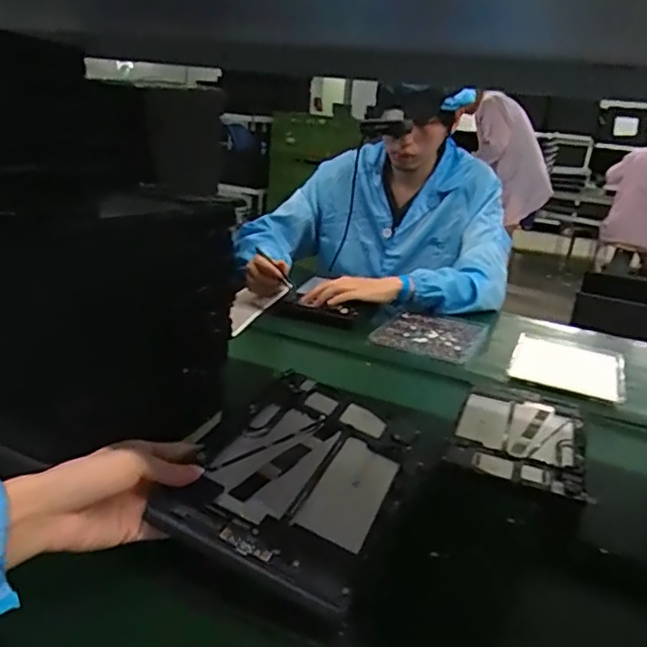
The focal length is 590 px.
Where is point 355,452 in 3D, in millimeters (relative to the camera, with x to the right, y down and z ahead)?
(29, 115, 532)

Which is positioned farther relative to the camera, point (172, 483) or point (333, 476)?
point (333, 476)

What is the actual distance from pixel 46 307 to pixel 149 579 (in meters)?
0.246

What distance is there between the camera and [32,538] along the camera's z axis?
1.205 ft

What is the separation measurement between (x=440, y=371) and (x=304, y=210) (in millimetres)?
682

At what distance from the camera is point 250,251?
1.296 metres

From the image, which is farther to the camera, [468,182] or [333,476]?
[468,182]

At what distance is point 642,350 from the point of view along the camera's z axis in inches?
44.85

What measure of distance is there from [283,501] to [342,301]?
0.677 metres

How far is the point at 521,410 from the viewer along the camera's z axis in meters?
0.785

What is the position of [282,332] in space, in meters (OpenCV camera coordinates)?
(-0.073, 0.017, 1.060)

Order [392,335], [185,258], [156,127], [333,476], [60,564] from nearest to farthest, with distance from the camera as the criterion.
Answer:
[60,564], [333,476], [185,258], [392,335], [156,127]

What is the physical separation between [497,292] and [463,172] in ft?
1.085

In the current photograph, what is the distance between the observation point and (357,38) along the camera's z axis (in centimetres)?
80.7

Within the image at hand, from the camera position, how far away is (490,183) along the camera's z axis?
1362mm

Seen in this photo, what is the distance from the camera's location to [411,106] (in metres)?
1.178

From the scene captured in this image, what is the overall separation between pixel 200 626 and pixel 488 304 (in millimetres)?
961

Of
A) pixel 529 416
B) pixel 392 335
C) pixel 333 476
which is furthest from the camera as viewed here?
pixel 392 335

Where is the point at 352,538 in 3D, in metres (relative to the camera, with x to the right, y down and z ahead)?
(0.021, 0.155, 0.429)

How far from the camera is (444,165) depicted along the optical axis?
1.390 m

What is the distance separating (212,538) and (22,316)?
10.34 inches

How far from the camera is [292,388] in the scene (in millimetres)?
596
